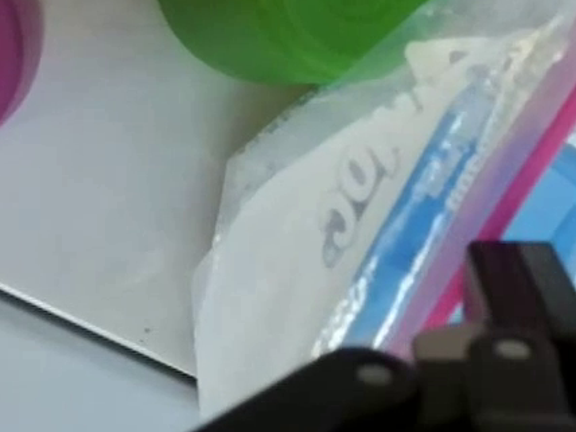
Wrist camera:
Is the point at [24, 51] nearer to the camera than the point at [481, 302], or the other way round? Answer: The point at [481, 302]
Which is nearer to us in this shot, the point at [189, 354] or the point at [475, 360]? Answer: The point at [475, 360]
Let me know the depth of the point at [250, 105]. (Unit: cm) Answer: 34.2 cm
I'd like the distance from the camera to the point at [155, 37]. (Unit: cm) Answer: 32.4 cm
need distance the point at [250, 105] to the point at [24, 51]
(Unit: cm) Answer: 11.7 cm
depth of the point at [147, 182]
(Unit: cm) Answer: 33.7 cm
